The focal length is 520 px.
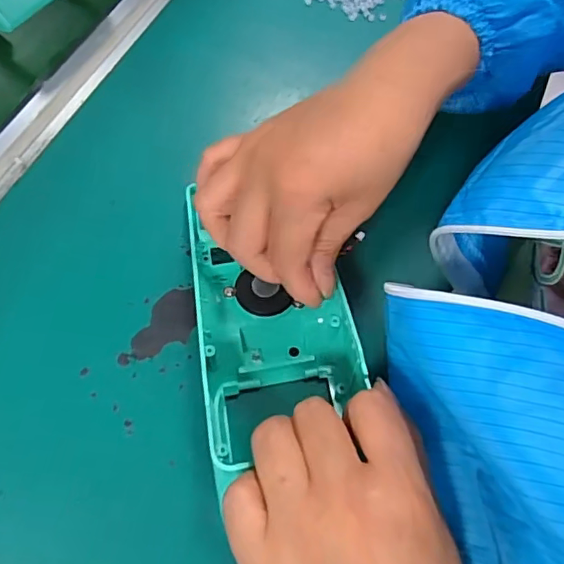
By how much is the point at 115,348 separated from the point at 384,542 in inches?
6.95

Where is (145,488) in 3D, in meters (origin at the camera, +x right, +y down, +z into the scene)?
(-0.071, 0.102, 0.296)

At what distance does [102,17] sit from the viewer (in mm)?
385

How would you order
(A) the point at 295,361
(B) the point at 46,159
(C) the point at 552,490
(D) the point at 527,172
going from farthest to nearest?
(B) the point at 46,159 → (A) the point at 295,361 → (D) the point at 527,172 → (C) the point at 552,490

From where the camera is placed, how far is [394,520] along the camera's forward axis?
21.4 centimetres

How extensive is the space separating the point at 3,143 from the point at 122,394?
19.1 cm

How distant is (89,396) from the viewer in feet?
1.003

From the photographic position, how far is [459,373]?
219 mm

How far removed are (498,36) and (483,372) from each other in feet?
0.546

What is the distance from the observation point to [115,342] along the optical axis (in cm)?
31.4

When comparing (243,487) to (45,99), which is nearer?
(243,487)

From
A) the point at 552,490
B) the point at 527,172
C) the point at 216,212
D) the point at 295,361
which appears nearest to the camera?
the point at 552,490

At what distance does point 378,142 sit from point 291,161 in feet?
0.140

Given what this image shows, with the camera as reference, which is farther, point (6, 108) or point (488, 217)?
point (6, 108)

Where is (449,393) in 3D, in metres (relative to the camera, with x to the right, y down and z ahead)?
(0.066, 0.041, 0.219)

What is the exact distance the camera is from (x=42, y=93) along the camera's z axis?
0.358 m

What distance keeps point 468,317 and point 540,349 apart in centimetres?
2.8

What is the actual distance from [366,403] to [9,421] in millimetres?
193

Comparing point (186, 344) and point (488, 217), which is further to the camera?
point (186, 344)

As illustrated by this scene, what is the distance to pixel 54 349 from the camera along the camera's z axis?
0.309 meters

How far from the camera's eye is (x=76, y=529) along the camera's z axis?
0.291 metres

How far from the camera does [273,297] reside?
30.1 cm

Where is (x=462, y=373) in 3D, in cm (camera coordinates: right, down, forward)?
(7.2, 3.3, 21.8)
